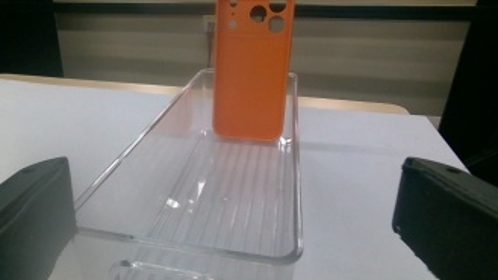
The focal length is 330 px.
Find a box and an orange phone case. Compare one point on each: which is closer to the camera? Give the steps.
Box: pixel (202, 264), depth ≈ 12.3 cm
Orange phone case: pixel (255, 17), depth ≈ 32.2 cm
Depths: 12.3 < 32.2
Answer: box
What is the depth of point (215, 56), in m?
0.337
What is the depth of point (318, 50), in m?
1.445
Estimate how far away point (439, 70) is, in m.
1.370
